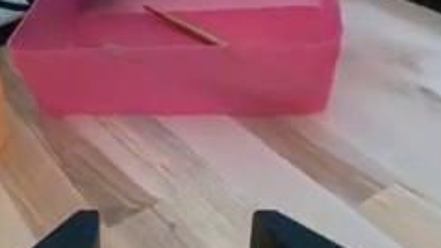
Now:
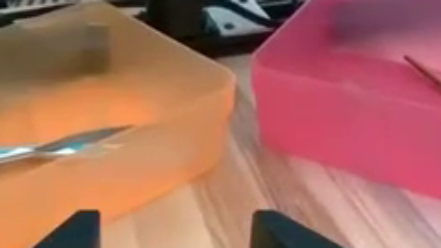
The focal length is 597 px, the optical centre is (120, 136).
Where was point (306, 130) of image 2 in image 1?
[70, 91]
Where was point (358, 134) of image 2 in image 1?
[107, 82]
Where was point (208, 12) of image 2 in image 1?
out of view
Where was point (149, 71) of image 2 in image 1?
out of view
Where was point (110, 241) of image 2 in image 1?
out of view
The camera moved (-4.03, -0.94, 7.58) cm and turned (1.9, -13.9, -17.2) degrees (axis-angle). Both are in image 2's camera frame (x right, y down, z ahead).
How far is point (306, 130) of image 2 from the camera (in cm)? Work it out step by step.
Match in image 1: (70, 91)
Lens distortion: small
Without the rotation = (70, 91) rotated by (-1.9, 13.9, 17.2) degrees = (226, 119)
Shift in x = 226 - 306 = -80 px
Pixels from centre = 226 - 120 = 106 px
Depth = (focal length * move right - pixels from centre * move ahead) / shift = (597 * (-4.03) - 106 * 7.58) / (-80) = (-2405.91 - 803.48) / (-80) = -3209.39 / (-80) = 40.1 cm
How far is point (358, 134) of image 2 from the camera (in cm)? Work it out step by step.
Match in image 1: (107, 82)
Lens distortion: small
Without the rotation = (107, 82) rotated by (-1.9, 13.9, 17.2) degrees = (266, 121)
Shift in x = 266 - 358 = -92 px
Pixels from centre = 266 - 120 = 146 px
Depth = (focal length * move right - pixels from centre * move ahead) / shift = (597 * (-4.03) - 146 * 7.58) / (-92) = (-2405.91 - 1106.68) / (-92) = -3512.59 / (-92) = 38.2 cm
